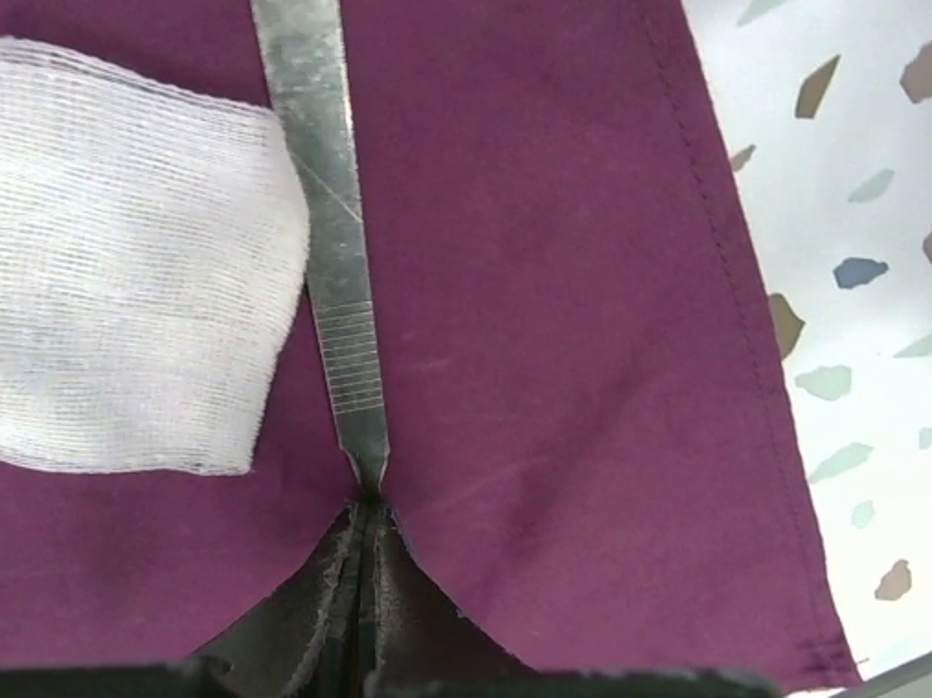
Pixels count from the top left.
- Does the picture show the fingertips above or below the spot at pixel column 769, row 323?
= below
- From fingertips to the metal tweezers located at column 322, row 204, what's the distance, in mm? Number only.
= 66
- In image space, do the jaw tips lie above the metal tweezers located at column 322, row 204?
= no
